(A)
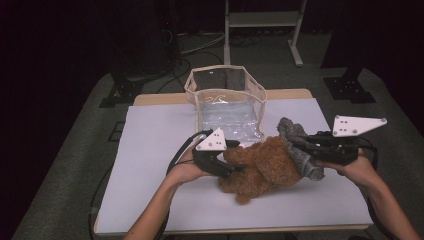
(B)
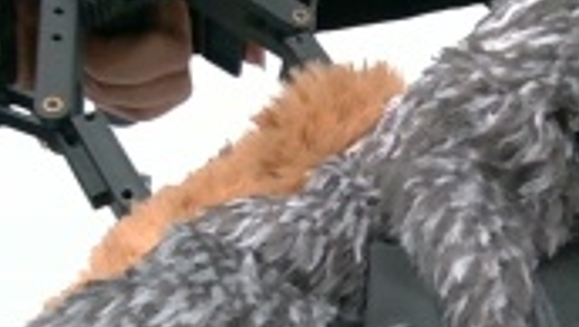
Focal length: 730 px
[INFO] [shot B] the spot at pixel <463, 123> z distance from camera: 0.090 m.
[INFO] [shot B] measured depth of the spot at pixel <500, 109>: 0.088 m.
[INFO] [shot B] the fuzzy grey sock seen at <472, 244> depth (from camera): 0.081 m.
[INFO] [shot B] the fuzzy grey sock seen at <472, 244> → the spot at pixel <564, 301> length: 0.012 m.
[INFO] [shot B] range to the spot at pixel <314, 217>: 0.095 m.
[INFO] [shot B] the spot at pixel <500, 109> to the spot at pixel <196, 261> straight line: 0.041 m.
